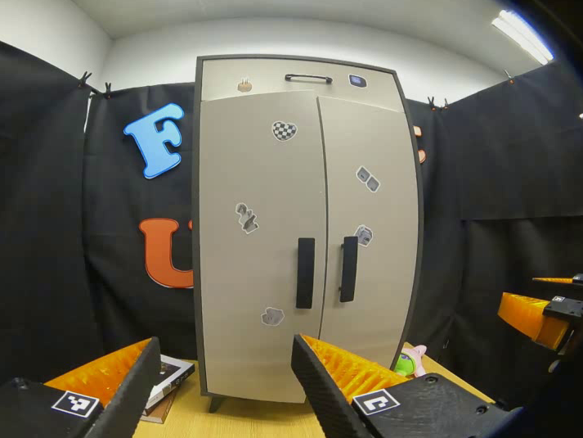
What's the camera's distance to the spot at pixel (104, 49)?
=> 104.4 cm
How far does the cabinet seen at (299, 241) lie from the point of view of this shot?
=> 41.3 cm
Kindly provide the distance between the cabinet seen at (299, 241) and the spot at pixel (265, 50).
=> 152.7 cm
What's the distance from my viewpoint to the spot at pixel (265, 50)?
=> 131.2 cm
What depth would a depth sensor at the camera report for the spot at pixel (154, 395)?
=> 46.0 cm
